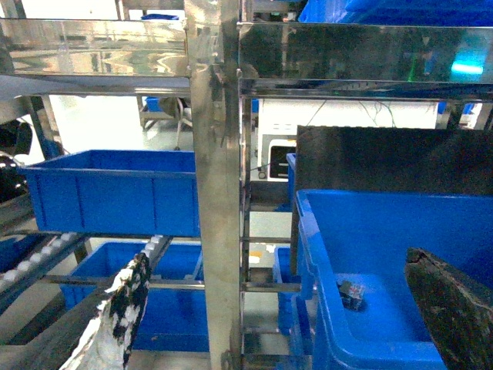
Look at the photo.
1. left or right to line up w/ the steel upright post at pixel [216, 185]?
left
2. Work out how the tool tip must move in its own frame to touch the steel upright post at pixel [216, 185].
38 mm left, 55 mm down and 146 mm forward
